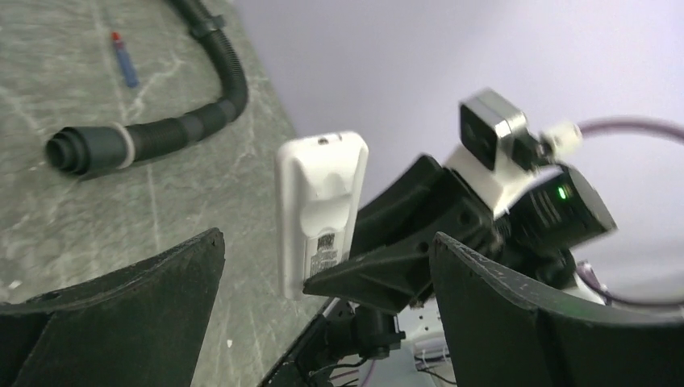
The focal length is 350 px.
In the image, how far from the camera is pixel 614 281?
28.15 inches

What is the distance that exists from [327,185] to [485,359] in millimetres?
112

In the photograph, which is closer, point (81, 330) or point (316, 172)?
point (81, 330)

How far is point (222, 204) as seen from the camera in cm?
55.5

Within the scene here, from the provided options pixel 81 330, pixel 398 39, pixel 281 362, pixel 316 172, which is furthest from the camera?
pixel 398 39

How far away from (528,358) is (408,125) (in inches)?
28.67

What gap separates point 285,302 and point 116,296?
537 millimetres

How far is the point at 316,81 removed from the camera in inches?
32.14

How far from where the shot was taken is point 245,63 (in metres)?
0.770

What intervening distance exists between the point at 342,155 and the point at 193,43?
0.609 metres

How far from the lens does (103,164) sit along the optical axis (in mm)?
385

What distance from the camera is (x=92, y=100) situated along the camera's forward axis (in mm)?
443

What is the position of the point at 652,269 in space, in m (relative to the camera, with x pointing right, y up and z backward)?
(0.624, -0.148, -0.691)

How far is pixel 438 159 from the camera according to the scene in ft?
2.493

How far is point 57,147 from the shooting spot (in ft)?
1.168

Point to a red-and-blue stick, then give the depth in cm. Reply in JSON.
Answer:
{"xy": [126, 60], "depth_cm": 49.8}

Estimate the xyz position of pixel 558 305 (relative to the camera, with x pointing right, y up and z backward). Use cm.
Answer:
(4.4, -2.2, -7.0)

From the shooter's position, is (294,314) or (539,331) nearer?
(539,331)
